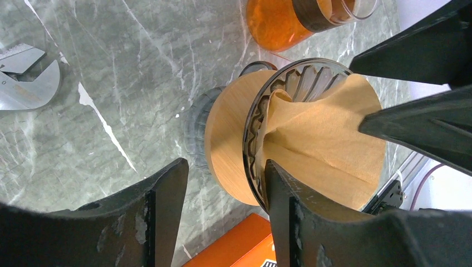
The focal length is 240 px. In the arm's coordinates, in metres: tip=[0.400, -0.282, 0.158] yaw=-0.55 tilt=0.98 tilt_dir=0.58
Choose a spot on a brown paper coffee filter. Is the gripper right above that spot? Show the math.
Brown paper coffee filter: at (330, 156)
Going straight down, the gripper lands at: (161, 145)
Error right in the picture ≈ 0.080 m
Error up in the picture ≈ 0.001 m
Picture right, in the arm's axes = (cos(yaw), sin(yaw)) = (cos(-0.55), sin(-0.55)) = (0.853, -0.523)
Picture up, in the arm's axes = (-sin(yaw), cos(yaw)) = (0.523, 0.853)
Move = error right · picture right + error up · picture up = 0.080 · (0.853, -0.523) + 0.001 · (0.523, 0.853) = (0.069, -0.041) m
Goal = tip + move = (0.400, -0.282) + (0.069, -0.041) = (0.469, -0.323) m
Distance to move = √(0.069² + (-0.041)²) = 0.080 m
Lined up (within 0.02 m)? 0.080 ≥ 0.02, so no
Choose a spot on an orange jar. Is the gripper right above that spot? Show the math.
Orange jar: at (284, 20)
Going straight down, the gripper lands at: (161, 145)
Error right in the picture ≈ 0.118 m
Error up in the picture ≈ 0.143 m
Picture right, in the arm's axes = (cos(yaw), sin(yaw)) = (cos(-0.55), sin(-0.55)) = (0.853, -0.523)
Picture up, in the arm's axes = (-sin(yaw), cos(yaw)) = (0.523, 0.853)
Move = error right · picture right + error up · picture up = 0.118 · (0.853, -0.523) + 0.143 · (0.523, 0.853) = (0.175, 0.060) m
Goal = tip + move = (0.400, -0.282) + (0.175, 0.060) = (0.575, -0.222) m
Distance to move = √(0.175² + 0.060²) = 0.185 m
Lined up (within 0.02 m)? 0.185 ≥ 0.02, so no
